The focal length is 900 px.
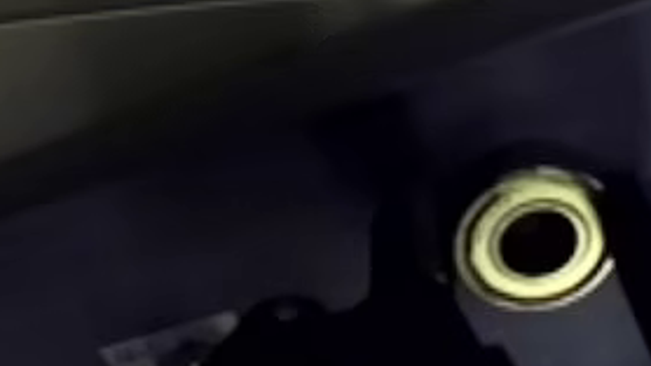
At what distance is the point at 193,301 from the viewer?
199 millimetres

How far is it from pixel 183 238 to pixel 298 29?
5.2 centimetres

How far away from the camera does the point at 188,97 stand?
17.8 cm

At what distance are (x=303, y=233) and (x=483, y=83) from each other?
0.163ft

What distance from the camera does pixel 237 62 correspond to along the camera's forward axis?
176 mm

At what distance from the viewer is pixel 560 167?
174 millimetres

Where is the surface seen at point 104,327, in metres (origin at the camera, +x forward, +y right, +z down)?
(0.204, -0.052, 0.034)

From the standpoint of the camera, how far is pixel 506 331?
0.660 feet

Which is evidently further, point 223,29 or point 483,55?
point 223,29

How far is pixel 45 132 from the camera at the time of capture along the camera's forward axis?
18.5cm

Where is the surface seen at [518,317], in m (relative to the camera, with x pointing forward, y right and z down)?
(0.199, 0.043, 0.031)

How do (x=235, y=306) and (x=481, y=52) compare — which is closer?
(x=481, y=52)

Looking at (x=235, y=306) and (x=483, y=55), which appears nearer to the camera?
(x=483, y=55)

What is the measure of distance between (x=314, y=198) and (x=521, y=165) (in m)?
0.04

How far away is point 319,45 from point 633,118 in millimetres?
65

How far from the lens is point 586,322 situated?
0.657 ft

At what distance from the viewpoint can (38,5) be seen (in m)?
0.17

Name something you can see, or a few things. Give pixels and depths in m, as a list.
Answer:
- bearing (532, 245): 0.180 m
- black tray (92, 245): 0.192 m
